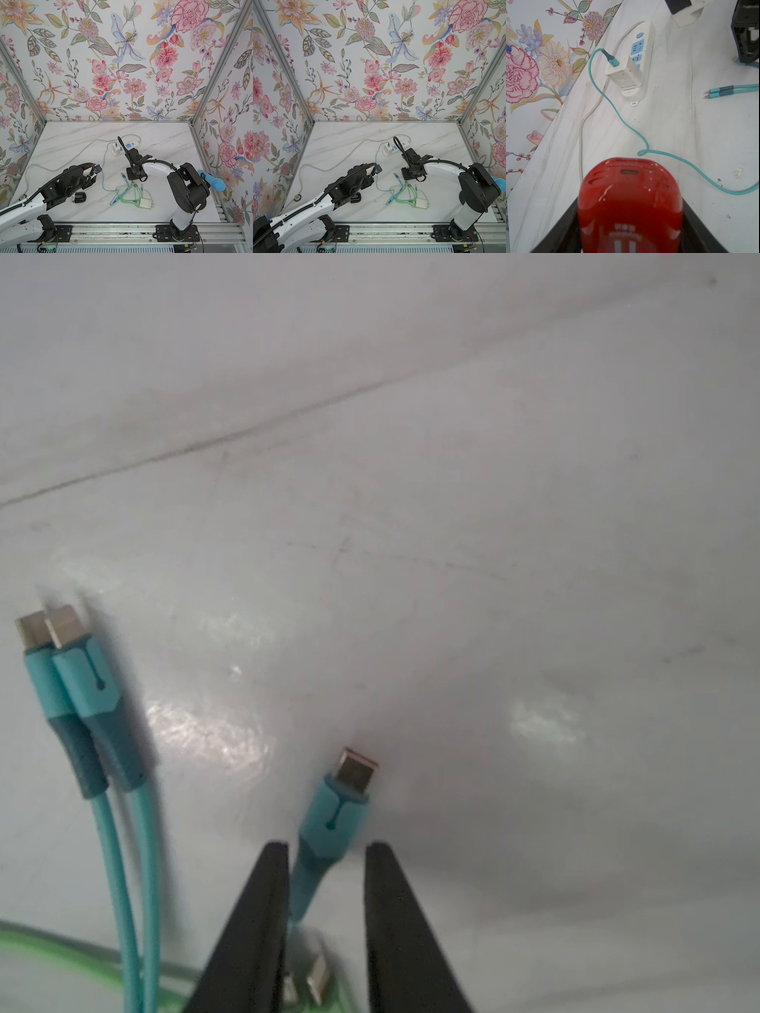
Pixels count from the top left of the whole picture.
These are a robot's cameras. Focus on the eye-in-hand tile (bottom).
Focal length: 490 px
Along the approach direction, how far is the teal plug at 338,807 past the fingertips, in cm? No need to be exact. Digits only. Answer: 1
